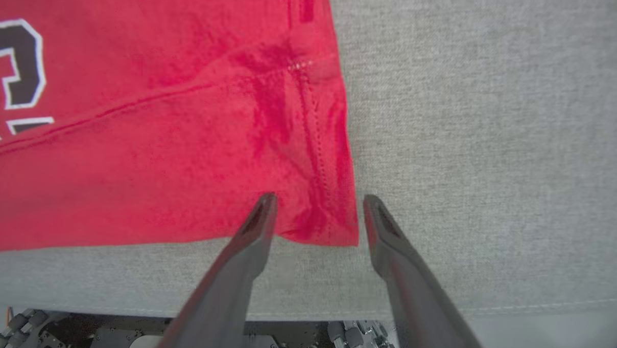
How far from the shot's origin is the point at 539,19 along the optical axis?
0.100 metres

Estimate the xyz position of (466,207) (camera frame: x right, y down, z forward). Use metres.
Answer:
(0.072, 0.015, 0.113)

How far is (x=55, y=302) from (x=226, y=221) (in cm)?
13.8

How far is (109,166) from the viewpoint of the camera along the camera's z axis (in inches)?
4.86

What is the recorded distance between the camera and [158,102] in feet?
0.379

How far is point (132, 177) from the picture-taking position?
0.124 metres

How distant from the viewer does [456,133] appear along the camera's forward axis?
108mm

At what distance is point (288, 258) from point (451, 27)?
12.7 cm

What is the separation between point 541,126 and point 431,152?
4.8 cm

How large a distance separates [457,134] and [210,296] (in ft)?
0.367

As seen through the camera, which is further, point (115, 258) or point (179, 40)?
point (115, 258)

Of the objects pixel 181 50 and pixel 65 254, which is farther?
pixel 65 254

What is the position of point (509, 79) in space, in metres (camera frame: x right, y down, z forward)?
(0.085, -0.040, 0.103)

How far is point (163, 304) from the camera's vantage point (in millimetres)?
140

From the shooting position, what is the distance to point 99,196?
0.127 m

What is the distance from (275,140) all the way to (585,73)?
0.137 m

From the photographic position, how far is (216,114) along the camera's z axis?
0.115 m

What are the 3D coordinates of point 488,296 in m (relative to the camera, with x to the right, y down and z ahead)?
(0.090, 0.061, 0.121)

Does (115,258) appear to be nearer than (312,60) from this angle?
No

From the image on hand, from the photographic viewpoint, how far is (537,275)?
4.54 inches

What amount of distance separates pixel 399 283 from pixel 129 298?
0.154 m
